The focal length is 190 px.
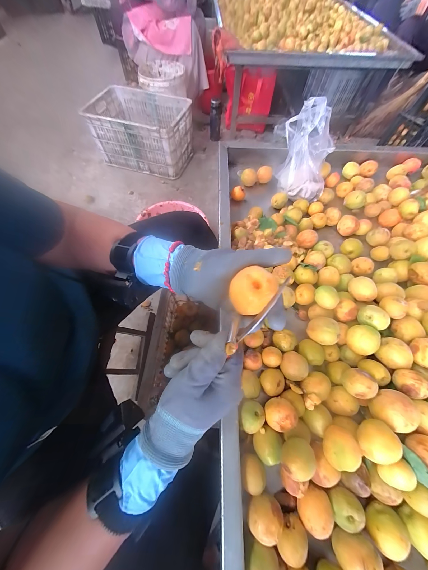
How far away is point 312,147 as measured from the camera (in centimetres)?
47.7

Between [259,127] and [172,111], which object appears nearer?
[172,111]

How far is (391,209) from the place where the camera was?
20.09 inches

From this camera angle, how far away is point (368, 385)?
0.289 metres

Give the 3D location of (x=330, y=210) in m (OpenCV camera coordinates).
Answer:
(0.312, -0.200, 0.522)

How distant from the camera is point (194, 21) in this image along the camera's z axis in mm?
1162

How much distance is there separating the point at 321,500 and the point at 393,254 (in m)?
0.490

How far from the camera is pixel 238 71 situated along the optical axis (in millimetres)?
1107

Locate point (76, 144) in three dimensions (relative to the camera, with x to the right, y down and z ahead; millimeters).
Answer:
(-963, -983, 1362)

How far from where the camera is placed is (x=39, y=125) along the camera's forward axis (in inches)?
59.34

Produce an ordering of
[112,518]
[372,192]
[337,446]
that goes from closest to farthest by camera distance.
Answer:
[112,518] → [337,446] → [372,192]

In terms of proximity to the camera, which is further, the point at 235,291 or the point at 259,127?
the point at 259,127

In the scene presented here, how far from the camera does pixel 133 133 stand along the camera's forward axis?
1.051 metres

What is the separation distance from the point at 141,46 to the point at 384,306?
1997 mm

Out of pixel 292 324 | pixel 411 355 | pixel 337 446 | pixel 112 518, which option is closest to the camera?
pixel 112 518

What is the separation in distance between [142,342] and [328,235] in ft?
2.326

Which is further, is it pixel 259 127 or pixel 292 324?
pixel 259 127

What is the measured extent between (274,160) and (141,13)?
1.505 m

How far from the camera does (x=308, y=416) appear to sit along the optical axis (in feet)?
1.035

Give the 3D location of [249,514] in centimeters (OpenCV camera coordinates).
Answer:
(4.7, 30.4, 25.8)

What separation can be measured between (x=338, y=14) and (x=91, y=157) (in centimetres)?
157.1

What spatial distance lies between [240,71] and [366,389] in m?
1.570

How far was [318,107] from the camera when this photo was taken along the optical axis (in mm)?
426
